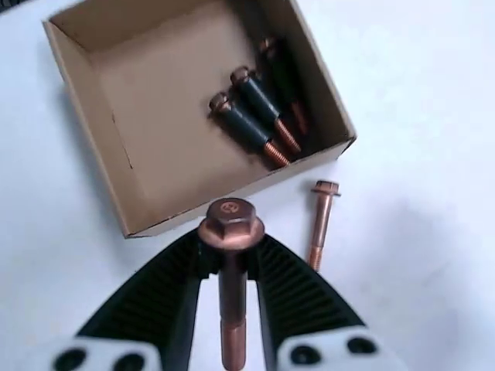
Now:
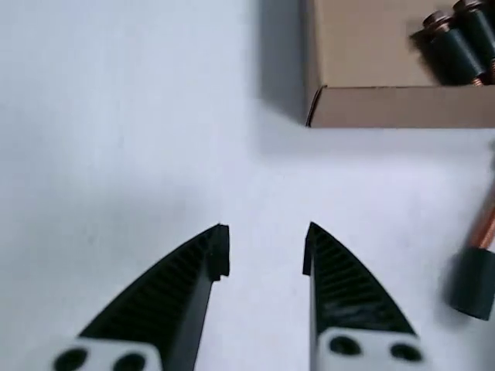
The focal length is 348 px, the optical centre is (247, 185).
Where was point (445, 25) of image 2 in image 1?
[227, 104]
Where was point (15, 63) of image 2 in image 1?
out of view
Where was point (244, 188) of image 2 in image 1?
hidden
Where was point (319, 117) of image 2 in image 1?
[151, 232]
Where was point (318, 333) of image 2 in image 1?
on the gripper
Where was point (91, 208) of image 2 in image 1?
out of view
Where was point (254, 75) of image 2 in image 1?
[93, 202]
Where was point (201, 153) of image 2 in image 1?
[74, 292]
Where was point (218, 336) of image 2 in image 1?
out of view
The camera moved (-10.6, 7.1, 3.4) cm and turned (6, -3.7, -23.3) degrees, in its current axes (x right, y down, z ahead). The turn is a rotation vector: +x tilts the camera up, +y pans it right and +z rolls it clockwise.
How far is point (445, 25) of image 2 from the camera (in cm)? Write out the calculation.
Match in image 1: (227, 104)
Lens distortion: small
Corrected for the turn = (227, 104) rotated by (-6, 3.7, 23.3) degrees = (275, 144)
Disparity in x = 275 - 445 = -170 px
Pixels from centre = 275 - 247 = 28 px
Depth = (focal length * move right - pixels from centre * move ahead) / disparity = (348 * (-10.6) - 28 * 3.4) / (-170) = (-3688.8 - 95.2) / (-170) = -3784 / (-170) = 22.3 cm
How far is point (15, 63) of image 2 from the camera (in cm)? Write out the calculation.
Match in image 1: out of view, so can't triangulate
Depth by eye ≈ 24.8 cm
